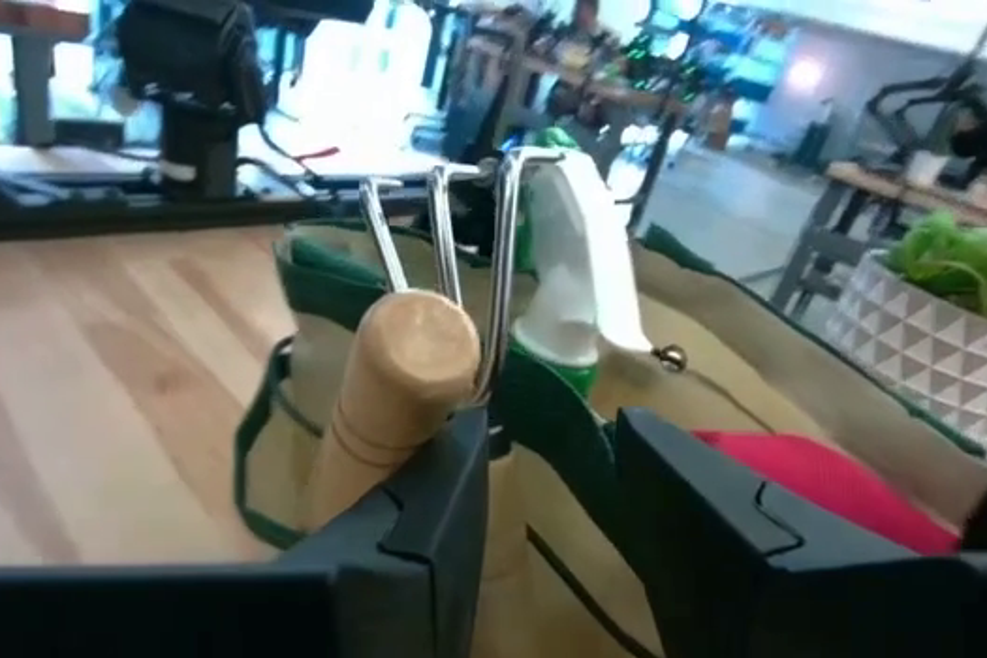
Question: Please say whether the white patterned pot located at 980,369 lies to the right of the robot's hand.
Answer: yes

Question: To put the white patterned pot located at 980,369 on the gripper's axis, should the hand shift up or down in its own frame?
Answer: down

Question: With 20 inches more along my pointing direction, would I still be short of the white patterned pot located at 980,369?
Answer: no

